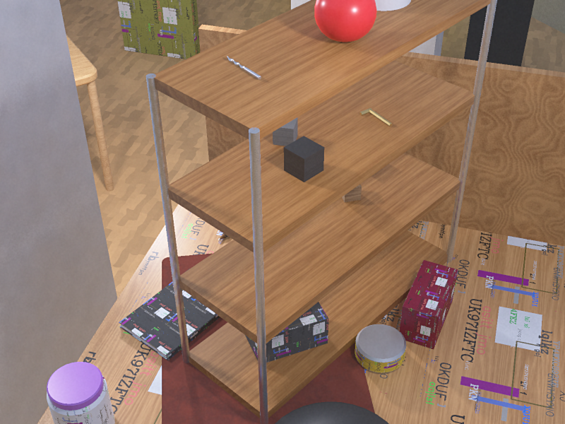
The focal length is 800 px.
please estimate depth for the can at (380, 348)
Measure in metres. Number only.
1.3
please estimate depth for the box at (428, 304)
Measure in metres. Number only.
1.3
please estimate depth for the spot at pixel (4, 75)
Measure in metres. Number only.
1.5
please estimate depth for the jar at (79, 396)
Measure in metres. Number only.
1.2
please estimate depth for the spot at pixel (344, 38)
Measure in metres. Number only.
1.1
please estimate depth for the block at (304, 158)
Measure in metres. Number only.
1.1
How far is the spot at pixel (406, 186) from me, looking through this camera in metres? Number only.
1.4
